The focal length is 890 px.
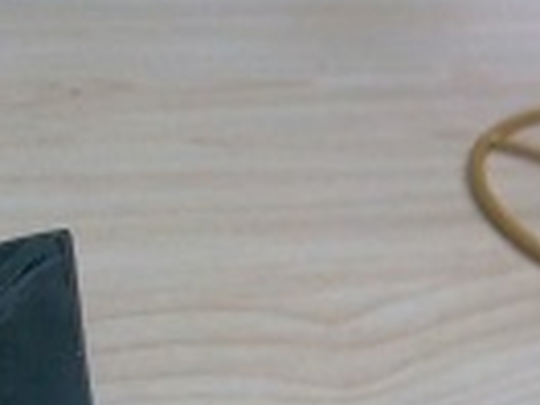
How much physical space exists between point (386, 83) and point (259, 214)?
0.13 m

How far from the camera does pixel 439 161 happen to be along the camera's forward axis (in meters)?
0.32

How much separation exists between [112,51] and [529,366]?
0.24 meters

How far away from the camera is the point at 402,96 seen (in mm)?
374

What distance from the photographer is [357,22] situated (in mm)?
452

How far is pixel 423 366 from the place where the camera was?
21.8cm

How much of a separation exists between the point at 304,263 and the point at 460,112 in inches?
5.30

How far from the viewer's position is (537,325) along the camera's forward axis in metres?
0.23

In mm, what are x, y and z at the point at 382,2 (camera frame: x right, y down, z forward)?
(63, -109, 488)

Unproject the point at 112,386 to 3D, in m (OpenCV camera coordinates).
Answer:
(-0.035, 0.042, 0.210)

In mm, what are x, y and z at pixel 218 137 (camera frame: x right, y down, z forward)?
(-17, -23, 327)

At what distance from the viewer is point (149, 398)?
0.678ft

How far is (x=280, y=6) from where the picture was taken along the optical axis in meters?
0.47

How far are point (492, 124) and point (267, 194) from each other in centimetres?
11.1

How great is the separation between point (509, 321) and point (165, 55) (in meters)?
0.22

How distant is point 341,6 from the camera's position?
0.48m

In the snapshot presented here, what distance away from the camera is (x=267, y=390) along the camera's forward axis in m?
0.21
